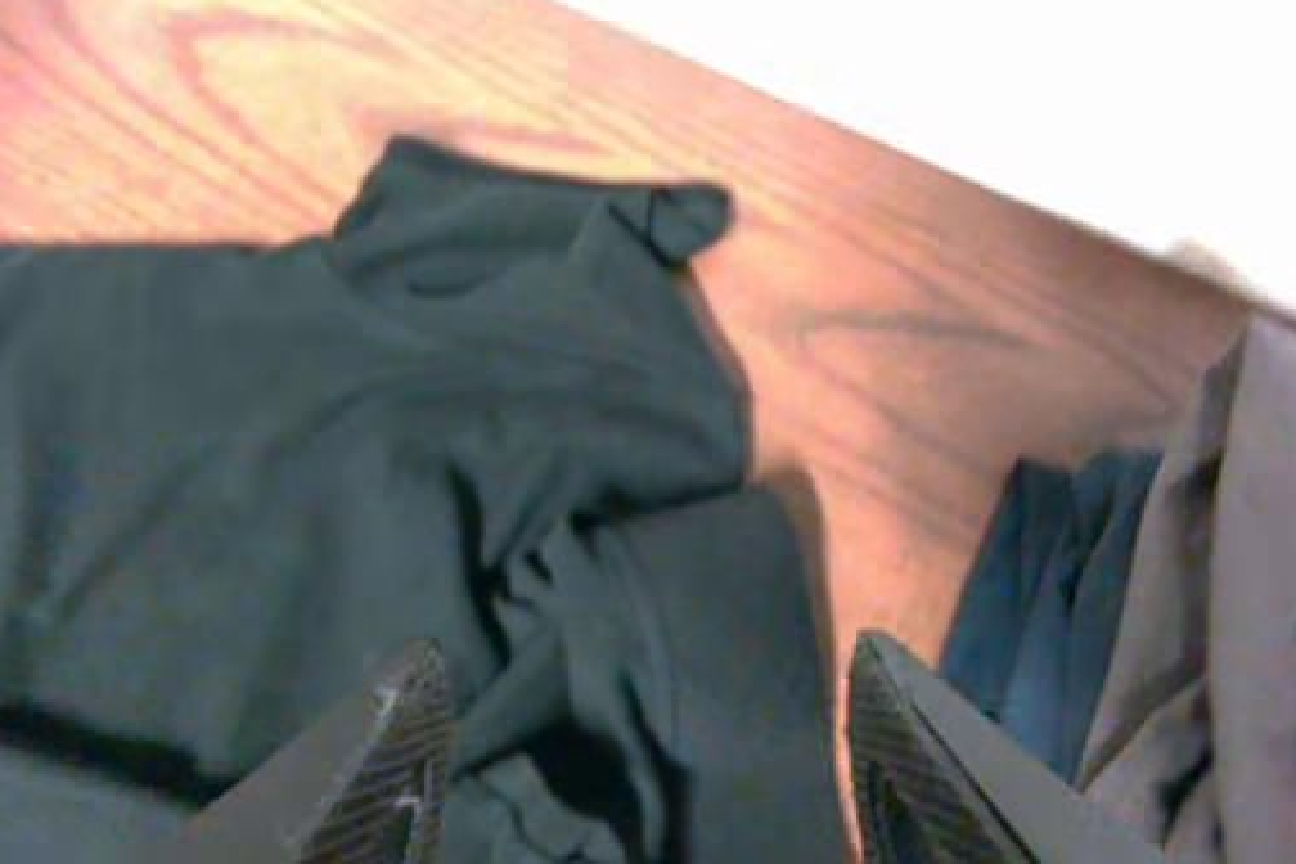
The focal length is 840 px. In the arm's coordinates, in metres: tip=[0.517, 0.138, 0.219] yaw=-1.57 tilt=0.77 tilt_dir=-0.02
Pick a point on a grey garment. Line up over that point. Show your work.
Grey garment: pixel (1281, 556)
Going straight down, the gripper lands at: (631, 699)
Offset right in the picture: about 0.180 m
Offset up in the picture: about 0.039 m
Picture right, in the arm's axes = (cos(yaw), sin(yaw)) = (cos(-1.57), sin(-1.57)) = (0.001, -1.000)
Picture up, in the arm's axes = (-sin(yaw), cos(yaw)) = (1.000, 0.001)
Move = offset right * picture right + offset up * picture up = 0.180 * (0.001, -1.000) + 0.039 * (1.000, 0.001) = (0.039, -0.180) m
New position = tip + move = (0.517, 0.138) + (0.039, -0.180) = (0.556, -0.042) m
Distance to move = sqrt(0.039^2 + (-0.180)^2) = 0.184 m
Lined up already (within 0.02 m)? 0.184 >= 0.02, so no
